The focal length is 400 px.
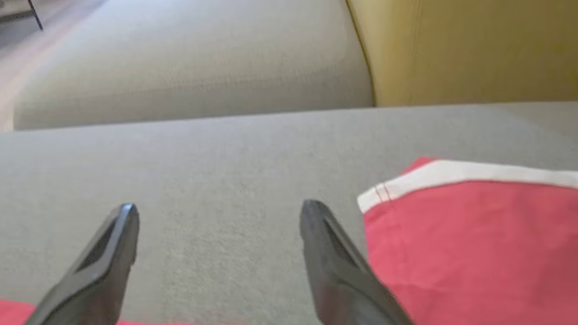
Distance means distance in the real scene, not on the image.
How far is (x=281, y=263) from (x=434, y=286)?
0.275 ft

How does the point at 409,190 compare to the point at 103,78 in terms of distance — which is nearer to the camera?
the point at 409,190

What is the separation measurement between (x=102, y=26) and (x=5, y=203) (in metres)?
0.53

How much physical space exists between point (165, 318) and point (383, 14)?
1.487 feet

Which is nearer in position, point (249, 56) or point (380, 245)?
point (380, 245)

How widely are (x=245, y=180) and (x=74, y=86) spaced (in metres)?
0.42

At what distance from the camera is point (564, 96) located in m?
0.50

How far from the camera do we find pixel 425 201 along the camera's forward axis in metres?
0.22

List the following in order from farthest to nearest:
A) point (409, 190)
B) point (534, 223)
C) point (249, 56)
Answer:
point (249, 56) → point (409, 190) → point (534, 223)

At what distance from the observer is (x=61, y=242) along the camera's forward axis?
253 mm

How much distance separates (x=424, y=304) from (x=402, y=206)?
62 mm

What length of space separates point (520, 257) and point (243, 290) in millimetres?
127

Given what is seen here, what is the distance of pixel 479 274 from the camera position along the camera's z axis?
0.18 meters

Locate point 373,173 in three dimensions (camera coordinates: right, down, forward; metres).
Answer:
(0.057, 0.008, 0.298)

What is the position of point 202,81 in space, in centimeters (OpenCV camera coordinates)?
(-12.0, -11.3, 55.5)

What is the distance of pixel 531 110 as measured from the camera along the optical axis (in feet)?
1.26

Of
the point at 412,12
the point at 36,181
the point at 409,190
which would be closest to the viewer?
the point at 409,190

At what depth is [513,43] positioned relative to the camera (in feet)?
1.53

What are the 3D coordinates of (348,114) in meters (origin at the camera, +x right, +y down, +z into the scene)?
(0.053, -0.045, 0.395)

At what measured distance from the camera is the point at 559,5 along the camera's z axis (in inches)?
17.43

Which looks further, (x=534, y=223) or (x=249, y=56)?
(x=249, y=56)

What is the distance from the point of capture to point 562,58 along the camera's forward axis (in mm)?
476

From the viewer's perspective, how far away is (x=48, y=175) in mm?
325
